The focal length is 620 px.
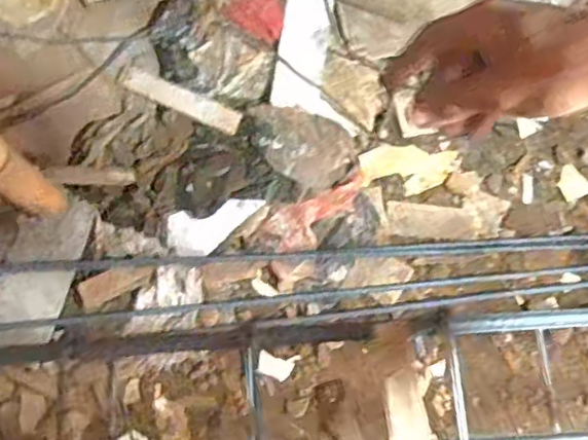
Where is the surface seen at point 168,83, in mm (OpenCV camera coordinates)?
(-259, -280, 1284)

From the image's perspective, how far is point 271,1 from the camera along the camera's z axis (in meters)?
1.348

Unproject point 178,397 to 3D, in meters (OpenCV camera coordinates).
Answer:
(-0.237, 0.364, 1.280)

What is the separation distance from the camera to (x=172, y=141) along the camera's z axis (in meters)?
1.284

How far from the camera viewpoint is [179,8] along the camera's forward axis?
1294 mm

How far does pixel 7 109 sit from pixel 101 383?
0.586 m

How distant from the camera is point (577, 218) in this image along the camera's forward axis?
135.5cm

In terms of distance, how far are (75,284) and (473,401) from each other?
2.810ft

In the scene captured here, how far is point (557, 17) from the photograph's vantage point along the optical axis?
35.5cm

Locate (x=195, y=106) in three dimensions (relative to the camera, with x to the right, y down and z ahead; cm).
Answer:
(-20.2, -23.4, 128.2)

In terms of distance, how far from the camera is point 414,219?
133.7cm

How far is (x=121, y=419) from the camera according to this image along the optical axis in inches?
49.95

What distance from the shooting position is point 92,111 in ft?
4.197

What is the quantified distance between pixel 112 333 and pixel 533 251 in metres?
0.905

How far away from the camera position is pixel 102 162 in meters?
1.286

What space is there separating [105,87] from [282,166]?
15.51 inches

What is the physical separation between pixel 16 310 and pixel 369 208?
76.7cm

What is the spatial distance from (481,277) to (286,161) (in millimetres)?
474
